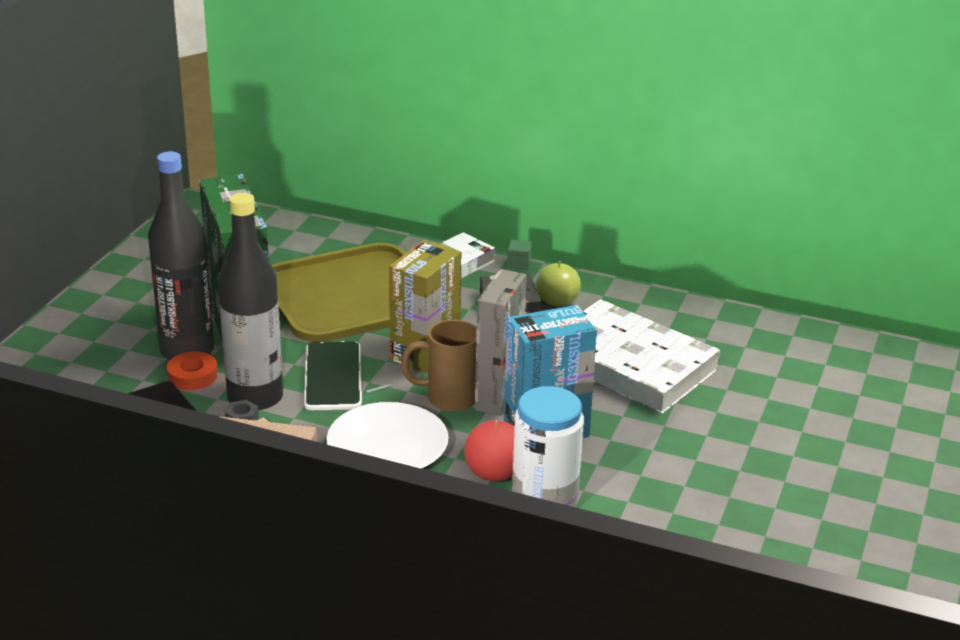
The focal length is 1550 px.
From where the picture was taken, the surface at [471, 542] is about 1.2 m away.
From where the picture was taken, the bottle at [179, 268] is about 2.1 m away.
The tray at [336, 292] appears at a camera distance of 2.3 m.
